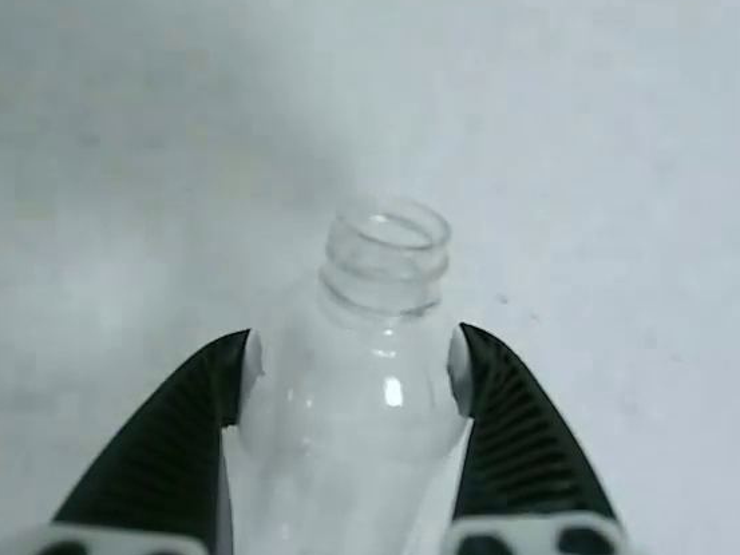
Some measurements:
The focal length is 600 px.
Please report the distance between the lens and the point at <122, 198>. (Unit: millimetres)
It's about 150 mm away.
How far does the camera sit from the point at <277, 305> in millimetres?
It's about 159 mm away.
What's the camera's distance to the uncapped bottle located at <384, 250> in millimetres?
It's about 154 mm away.
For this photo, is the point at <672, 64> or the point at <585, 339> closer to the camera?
The nearer one is the point at <672, 64>.
